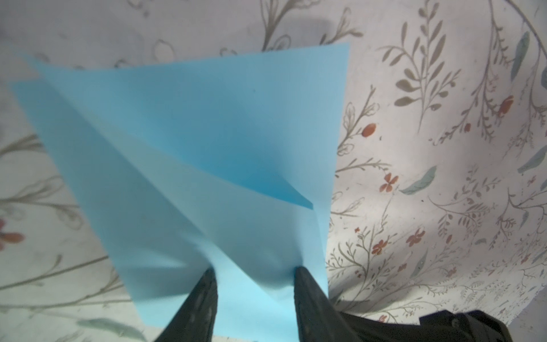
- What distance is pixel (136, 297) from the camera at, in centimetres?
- 8.7 centimetres.
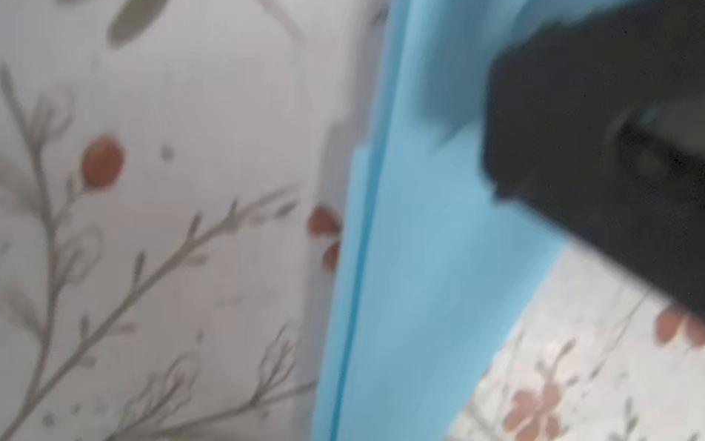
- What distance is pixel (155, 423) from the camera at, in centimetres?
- 8.5 centimetres.
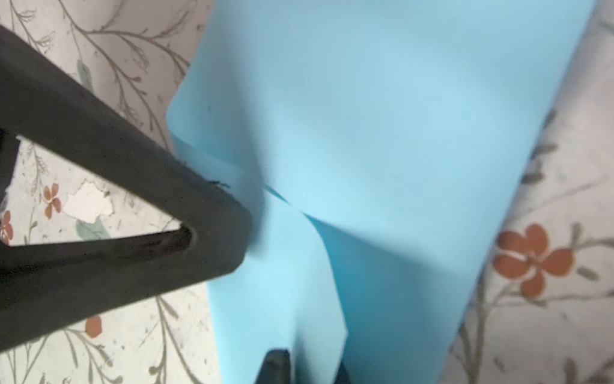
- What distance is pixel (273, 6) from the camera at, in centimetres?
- 10.6 centimetres.
